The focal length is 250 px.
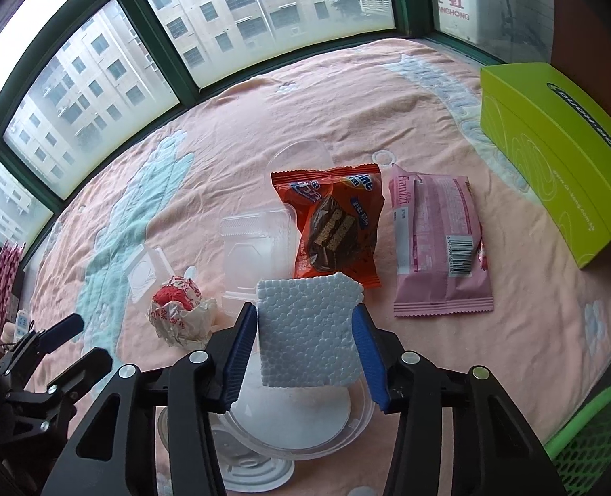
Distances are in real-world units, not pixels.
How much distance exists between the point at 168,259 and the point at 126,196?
24.1cm

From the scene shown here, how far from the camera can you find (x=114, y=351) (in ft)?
0.700

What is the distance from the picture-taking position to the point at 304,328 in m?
0.125

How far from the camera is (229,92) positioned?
0.435 metres

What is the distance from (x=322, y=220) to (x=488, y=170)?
190 mm

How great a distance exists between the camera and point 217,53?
42.6 centimetres

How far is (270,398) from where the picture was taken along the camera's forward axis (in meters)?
0.120

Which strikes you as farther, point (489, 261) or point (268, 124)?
point (268, 124)

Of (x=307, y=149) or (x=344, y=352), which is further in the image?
(x=307, y=149)

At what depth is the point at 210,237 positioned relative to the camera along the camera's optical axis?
0.251m

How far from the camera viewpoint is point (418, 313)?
6.05 inches

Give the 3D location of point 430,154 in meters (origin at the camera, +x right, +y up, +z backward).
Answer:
(0.131, 0.098, -0.224)

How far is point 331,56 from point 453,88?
0.943 ft

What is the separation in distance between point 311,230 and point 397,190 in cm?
8.1

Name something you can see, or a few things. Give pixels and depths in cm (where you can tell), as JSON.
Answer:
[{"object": "pink snack wrapper", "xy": [439, 244], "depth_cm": 16.0}, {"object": "clear round plastic lid", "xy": [302, 426]}, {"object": "orange cake wrapper", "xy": [334, 224], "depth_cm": 15.6}, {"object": "pink blanket", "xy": [229, 119], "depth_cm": 37.6}, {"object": "crumpled paper ball", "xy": [179, 309], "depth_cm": 16.6}]

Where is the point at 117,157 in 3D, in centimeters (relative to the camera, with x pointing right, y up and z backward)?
(-51.6, 24.9, -50.5)

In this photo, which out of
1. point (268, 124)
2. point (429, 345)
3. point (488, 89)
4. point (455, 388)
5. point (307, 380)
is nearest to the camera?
point (455, 388)

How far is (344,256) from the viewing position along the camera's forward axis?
16.0 centimetres
